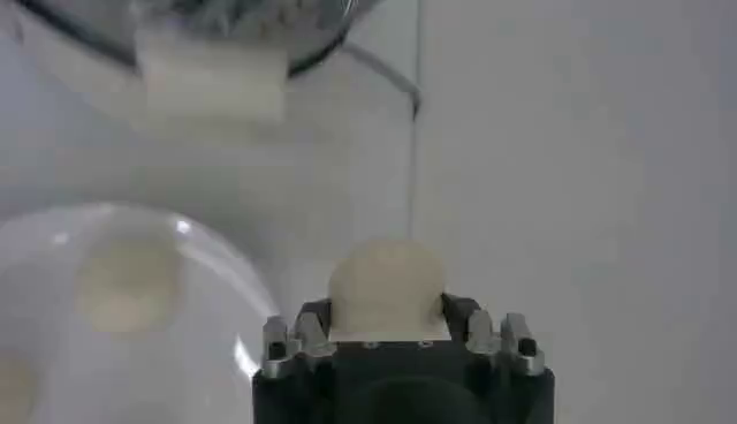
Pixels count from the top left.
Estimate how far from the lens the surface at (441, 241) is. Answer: approx. 56cm
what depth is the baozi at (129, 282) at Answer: approx. 35cm
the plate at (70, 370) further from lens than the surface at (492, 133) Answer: no
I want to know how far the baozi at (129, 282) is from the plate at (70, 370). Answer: approx. 8cm
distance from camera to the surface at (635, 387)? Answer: approx. 76cm
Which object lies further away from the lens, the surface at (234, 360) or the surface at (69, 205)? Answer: the surface at (234, 360)
